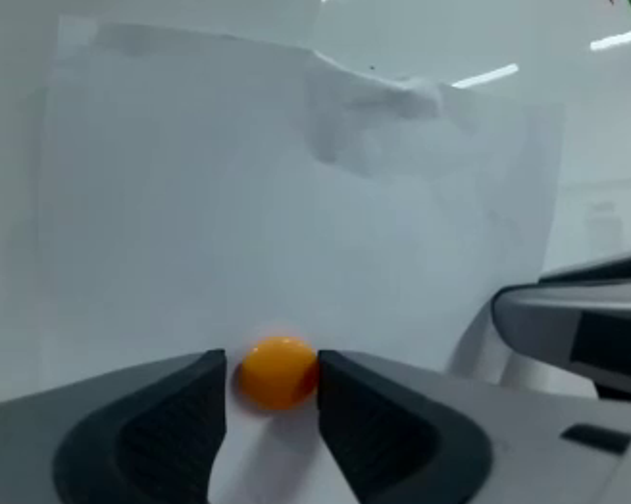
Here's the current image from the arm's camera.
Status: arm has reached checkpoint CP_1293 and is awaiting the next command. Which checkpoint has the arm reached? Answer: CP_1293
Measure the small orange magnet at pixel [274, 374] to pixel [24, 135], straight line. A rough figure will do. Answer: Close to 0.13 m.
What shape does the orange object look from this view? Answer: Round
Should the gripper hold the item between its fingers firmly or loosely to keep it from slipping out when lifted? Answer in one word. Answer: Firmly
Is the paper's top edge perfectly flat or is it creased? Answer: The paper's top edge is creased and curls up in one spot.
